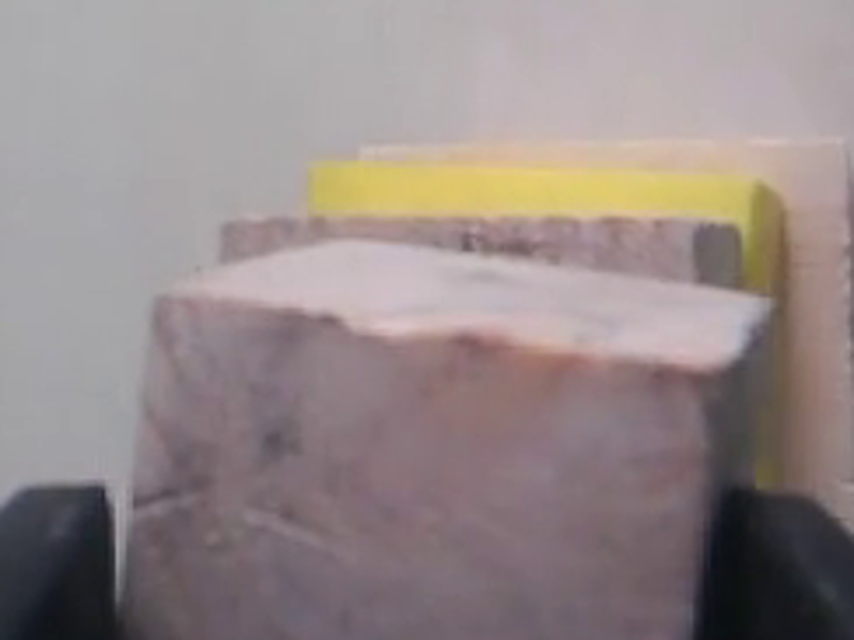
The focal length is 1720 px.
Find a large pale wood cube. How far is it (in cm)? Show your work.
Location: (432, 473)
Endpoints: (131, 537), (694, 628)
Size in the image = √((694 − 131)² + (628 − 537)²) = 570 px
Physical size ≈ 3.7 cm
Distance from the camera = focal length × physical size / size in the image = 1720 × 3.7 / 570 = 11.2 cm
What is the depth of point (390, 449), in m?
0.109
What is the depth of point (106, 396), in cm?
37.3
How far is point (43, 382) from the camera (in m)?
0.377
